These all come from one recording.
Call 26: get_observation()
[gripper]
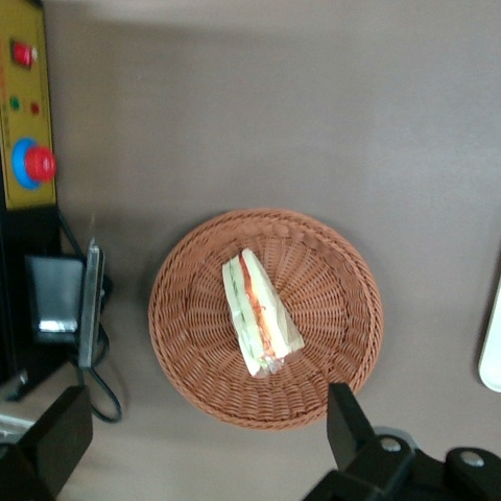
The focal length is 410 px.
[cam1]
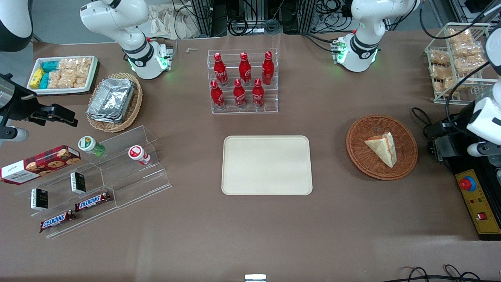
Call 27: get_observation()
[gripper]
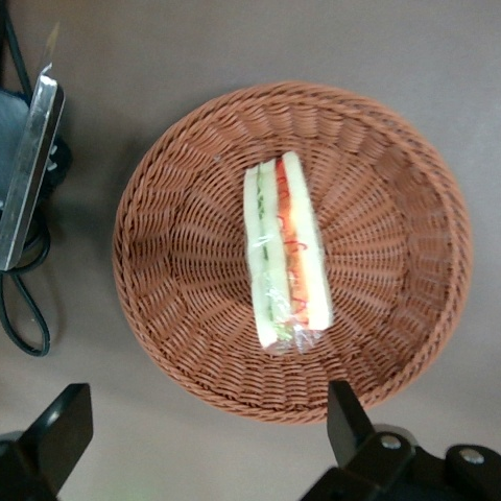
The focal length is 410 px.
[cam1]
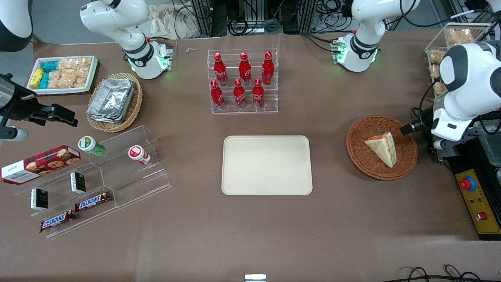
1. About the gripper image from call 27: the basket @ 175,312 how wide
Somewhere near 288 mm.
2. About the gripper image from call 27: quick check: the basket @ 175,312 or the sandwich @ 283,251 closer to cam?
Closer: the sandwich
